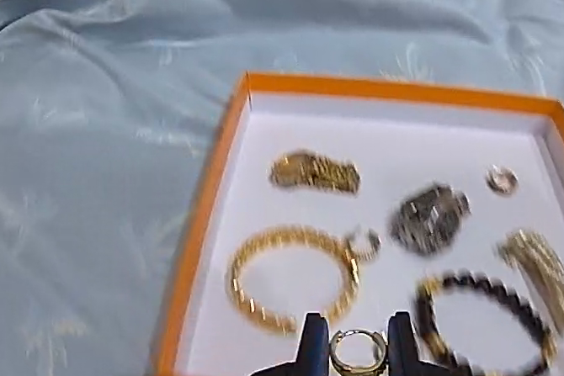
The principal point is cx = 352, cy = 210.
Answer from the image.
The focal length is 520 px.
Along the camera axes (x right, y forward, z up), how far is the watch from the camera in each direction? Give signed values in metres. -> (0.039, 0.258, -0.013)
